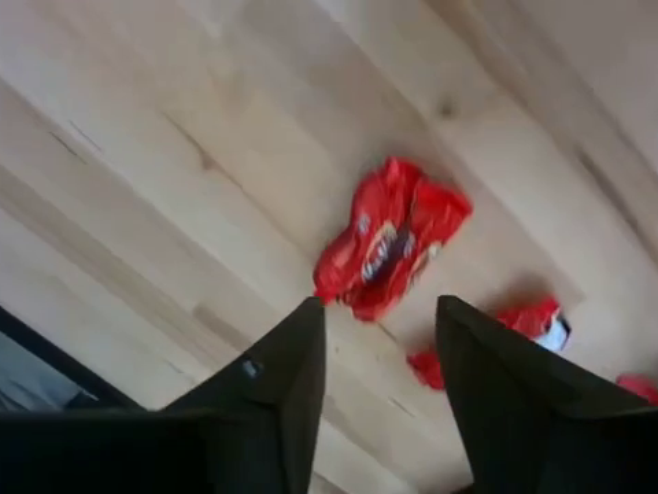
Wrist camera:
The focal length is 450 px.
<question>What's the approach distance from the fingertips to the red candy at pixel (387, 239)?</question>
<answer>Approximately 4.1 inches.</answer>
